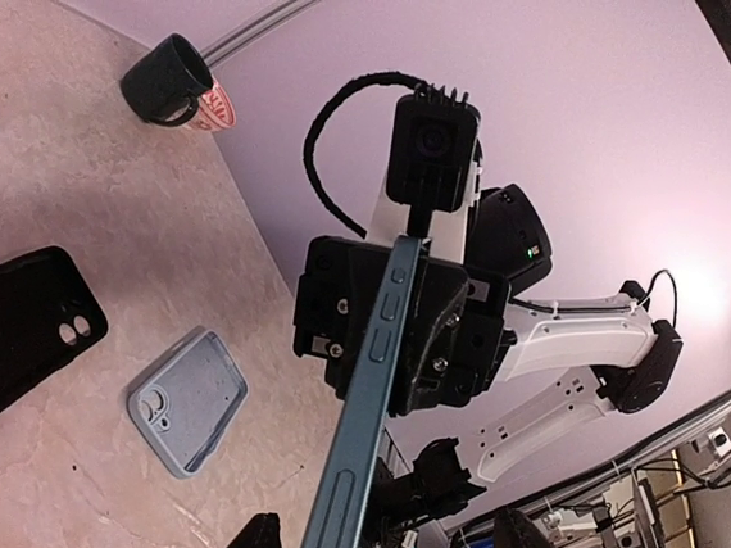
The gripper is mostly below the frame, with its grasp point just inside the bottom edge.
Question: Give the distance from the end effector fingertips to the black phone case near (35, 294).
1: 10.6 inches
2: 6.0 inches
3: 19.0 inches
Answer: 1: 10.6 inches

